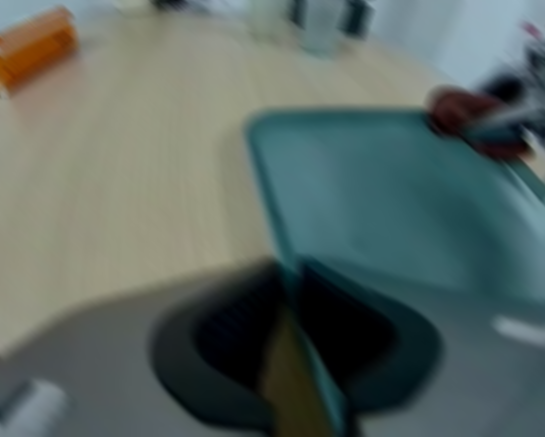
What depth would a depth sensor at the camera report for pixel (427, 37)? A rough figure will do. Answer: 25 in.
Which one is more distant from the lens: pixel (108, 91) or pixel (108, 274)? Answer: Pixel (108, 91).
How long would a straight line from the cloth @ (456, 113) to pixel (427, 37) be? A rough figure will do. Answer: 36 in.
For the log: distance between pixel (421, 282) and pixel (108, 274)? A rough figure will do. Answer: 7 in.
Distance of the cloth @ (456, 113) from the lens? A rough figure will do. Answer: 7 in.
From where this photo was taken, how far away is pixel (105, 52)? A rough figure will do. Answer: 9 in.
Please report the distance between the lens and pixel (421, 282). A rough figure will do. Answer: 5 in.
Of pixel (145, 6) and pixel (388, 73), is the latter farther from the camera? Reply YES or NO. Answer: NO.
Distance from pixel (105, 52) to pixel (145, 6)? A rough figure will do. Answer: 14 in.
